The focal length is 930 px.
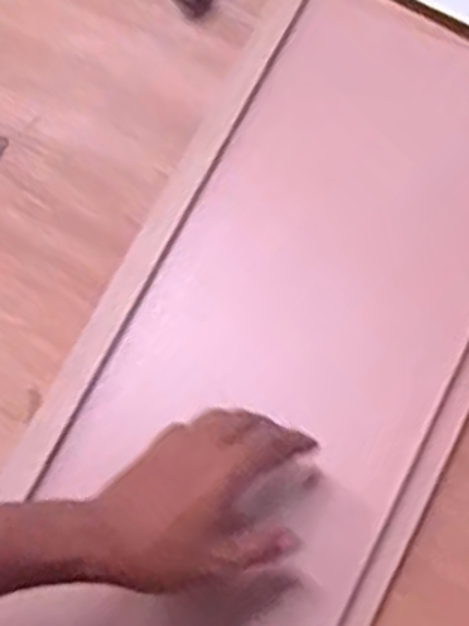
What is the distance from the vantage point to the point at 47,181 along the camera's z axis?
2.494ft

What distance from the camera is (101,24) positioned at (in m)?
0.842

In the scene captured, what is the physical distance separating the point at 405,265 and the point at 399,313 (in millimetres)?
39

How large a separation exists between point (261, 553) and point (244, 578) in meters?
0.051

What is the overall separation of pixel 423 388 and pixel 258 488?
139 millimetres

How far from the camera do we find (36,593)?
0.602 meters

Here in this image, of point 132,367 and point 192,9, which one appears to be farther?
point 192,9

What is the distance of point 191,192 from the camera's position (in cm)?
70.9

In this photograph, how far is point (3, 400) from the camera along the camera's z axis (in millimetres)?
686

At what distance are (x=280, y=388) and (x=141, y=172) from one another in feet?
0.726

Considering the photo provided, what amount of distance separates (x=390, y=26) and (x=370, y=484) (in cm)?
37.4

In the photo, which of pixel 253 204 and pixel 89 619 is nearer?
pixel 89 619

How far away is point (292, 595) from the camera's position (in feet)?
1.959

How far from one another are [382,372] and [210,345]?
0.412ft

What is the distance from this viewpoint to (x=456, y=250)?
2.285 feet

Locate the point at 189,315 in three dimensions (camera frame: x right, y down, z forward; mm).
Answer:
(-33, 2, 683)

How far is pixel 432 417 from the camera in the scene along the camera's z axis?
65.2cm

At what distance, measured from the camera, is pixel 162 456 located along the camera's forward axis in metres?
0.575

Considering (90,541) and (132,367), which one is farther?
(132,367)

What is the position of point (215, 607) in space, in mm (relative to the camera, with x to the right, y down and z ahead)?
(-13, 193, 599)

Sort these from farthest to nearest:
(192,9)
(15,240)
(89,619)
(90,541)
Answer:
(192,9) → (15,240) → (89,619) → (90,541)

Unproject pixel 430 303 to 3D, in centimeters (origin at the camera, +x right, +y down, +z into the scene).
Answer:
(14.3, -0.6, 68.2)

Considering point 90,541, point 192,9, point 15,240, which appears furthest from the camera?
point 192,9
